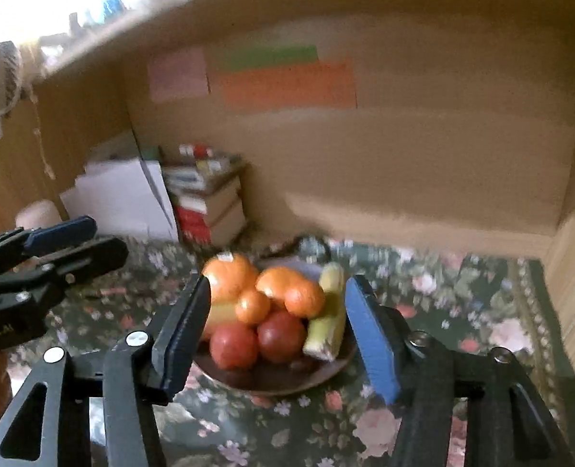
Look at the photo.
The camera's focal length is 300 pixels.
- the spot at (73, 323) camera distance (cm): 30
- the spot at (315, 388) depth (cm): 24
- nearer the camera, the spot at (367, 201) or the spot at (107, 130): spot at (367, 201)
